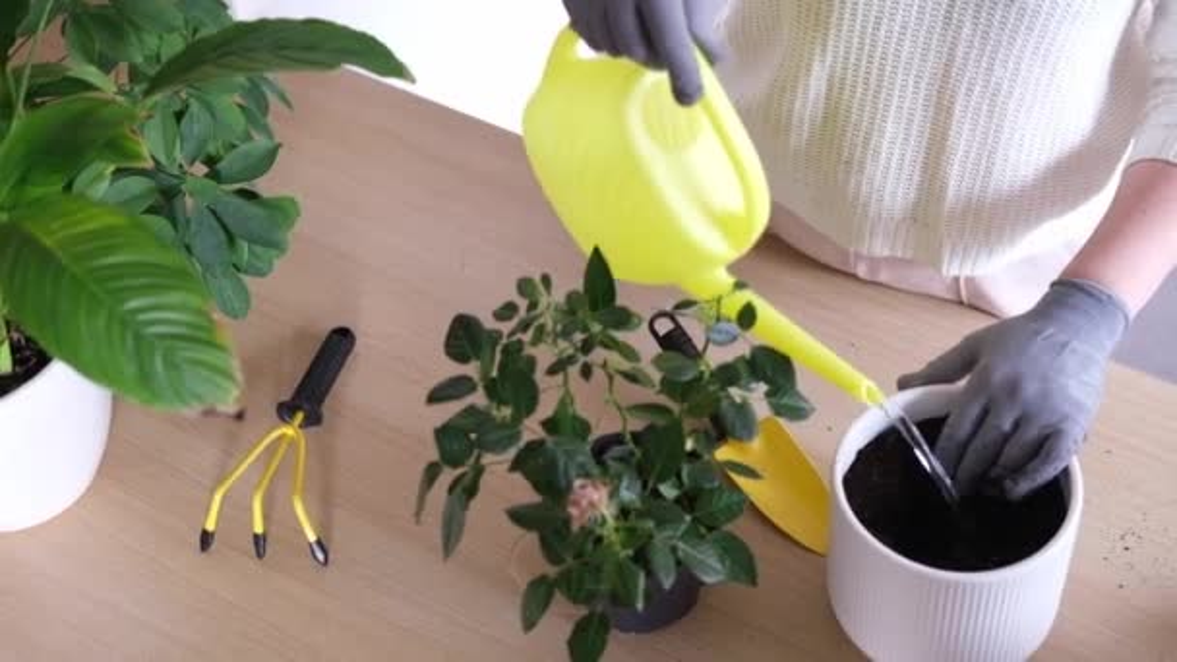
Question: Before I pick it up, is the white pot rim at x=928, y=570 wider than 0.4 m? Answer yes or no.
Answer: no

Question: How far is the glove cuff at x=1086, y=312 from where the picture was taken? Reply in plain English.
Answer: In this image, the depth of the glove cuff at x=1086, y=312 is roughly 1.57 m.

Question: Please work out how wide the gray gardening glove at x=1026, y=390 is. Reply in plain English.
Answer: The real-world width of the gray gardening glove at x=1026, y=390 is close to 0.11 m.

